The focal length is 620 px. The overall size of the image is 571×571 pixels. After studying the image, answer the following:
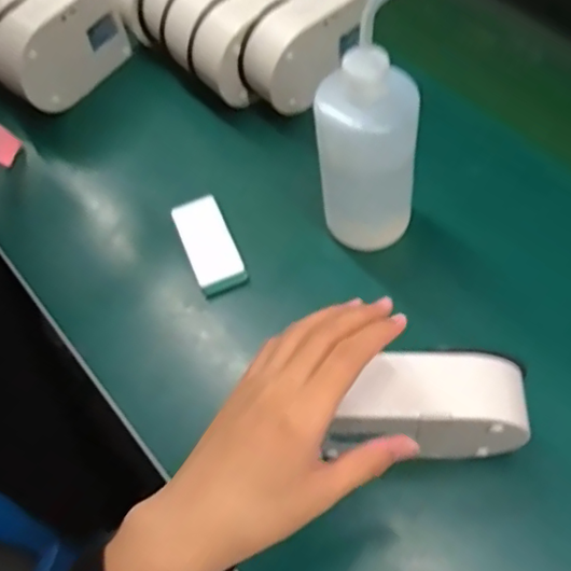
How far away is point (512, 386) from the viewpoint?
381 mm

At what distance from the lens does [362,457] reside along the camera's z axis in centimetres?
31.0

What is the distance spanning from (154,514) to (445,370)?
18.5cm

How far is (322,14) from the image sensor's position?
1.874ft

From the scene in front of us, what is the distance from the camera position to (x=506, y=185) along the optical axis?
0.712m

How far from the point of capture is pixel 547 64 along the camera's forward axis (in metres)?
0.689

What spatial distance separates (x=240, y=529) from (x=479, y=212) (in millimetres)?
534

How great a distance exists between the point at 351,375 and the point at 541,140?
0.511m

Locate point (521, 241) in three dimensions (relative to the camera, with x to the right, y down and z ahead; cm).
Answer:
(28.1, -5.1, 71.2)

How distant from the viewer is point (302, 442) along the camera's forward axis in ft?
0.968

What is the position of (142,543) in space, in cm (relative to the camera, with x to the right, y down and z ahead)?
(-6.7, 12.5, 30.2)

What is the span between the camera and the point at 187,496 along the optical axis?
304 millimetres

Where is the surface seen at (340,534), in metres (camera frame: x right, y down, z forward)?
(0.041, 0.176, 0.430)

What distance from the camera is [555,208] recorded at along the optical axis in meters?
0.701

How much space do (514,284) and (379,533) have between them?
39.6cm

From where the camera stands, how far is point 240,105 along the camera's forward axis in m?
0.631
